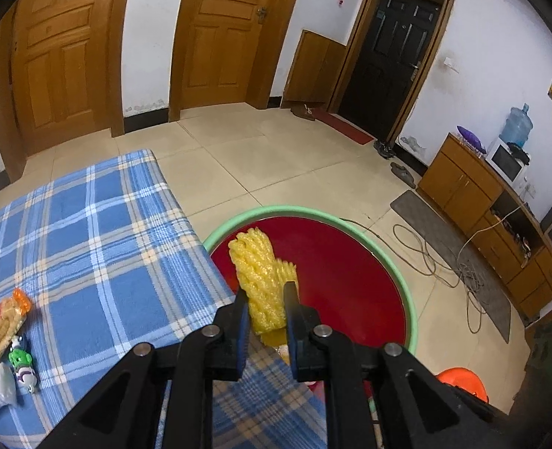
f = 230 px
> If you stretched a string from the point at <404, 311> straight to the point at <224, 231>, how long would it be? No need to be exact.
I get 0.2 m.
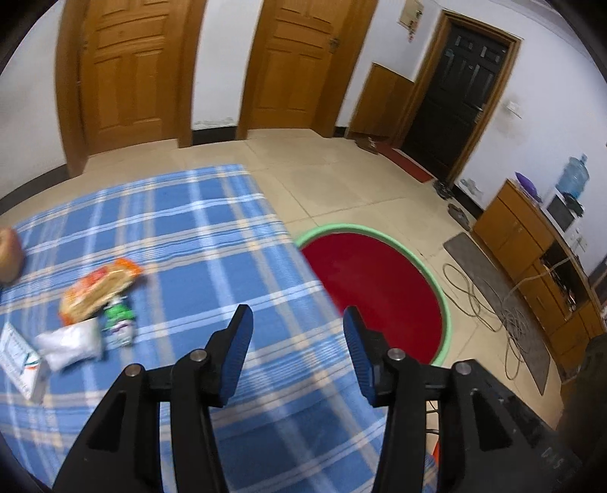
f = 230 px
> If you stretched a string from the point at <292, 392> straight to the point at <317, 65>, how long would it be? No need to be exact.
I get 2.3 m.
